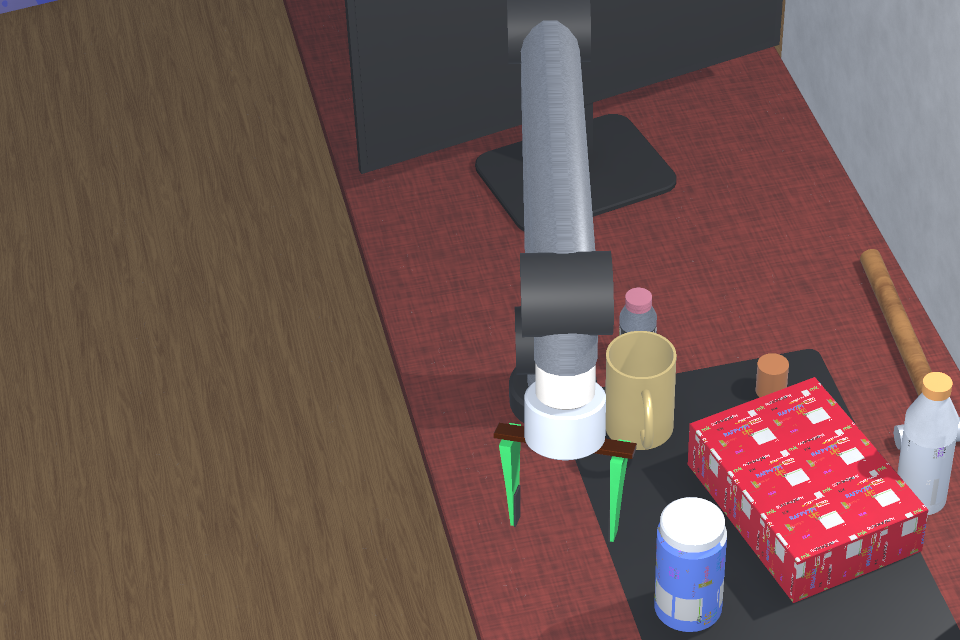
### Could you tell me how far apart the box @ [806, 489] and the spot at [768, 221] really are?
~0.52 m

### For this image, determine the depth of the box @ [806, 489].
~2.37 m

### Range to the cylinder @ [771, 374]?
~2.54 m

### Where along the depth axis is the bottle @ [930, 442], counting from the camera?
~2.35 m

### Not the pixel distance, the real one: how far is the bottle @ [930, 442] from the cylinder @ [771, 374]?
~0.24 m

